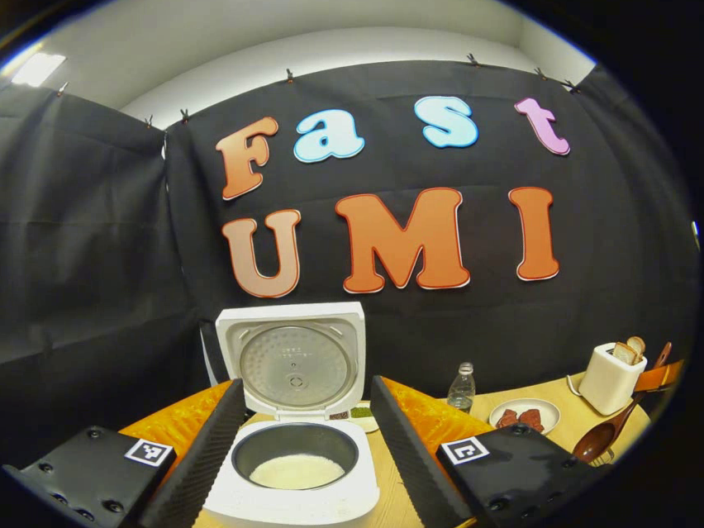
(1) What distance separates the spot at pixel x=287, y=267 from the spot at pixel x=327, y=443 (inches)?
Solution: 23.8in
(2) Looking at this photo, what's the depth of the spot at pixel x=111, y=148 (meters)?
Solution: 0.616m
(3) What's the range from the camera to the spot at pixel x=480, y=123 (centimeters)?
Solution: 63.7cm
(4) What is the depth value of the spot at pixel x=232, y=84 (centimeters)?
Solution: 90.4cm
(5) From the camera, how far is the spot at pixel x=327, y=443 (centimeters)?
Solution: 38.0cm
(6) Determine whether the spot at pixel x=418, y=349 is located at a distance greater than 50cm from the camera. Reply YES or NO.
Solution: YES
